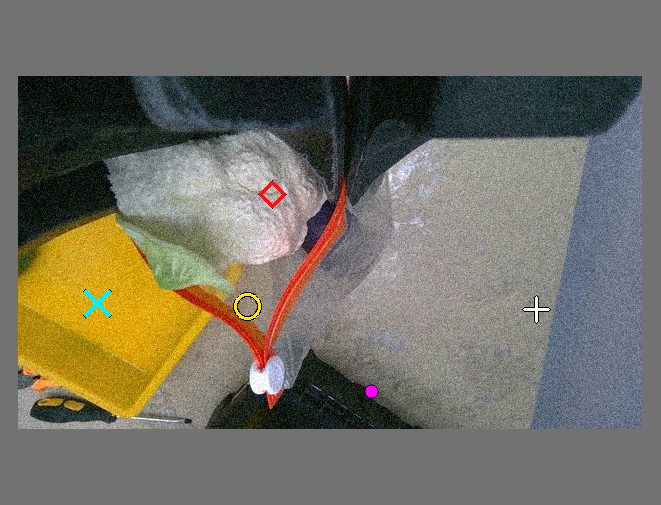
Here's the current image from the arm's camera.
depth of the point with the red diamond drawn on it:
12.4 centimetres
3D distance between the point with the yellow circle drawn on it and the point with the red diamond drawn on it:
30.5 centimetres
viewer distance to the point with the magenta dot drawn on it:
44.5 centimetres
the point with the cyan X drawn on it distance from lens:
39.4 centimetres
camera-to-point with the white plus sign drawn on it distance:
41.6 centimetres
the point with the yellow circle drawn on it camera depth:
40.4 centimetres
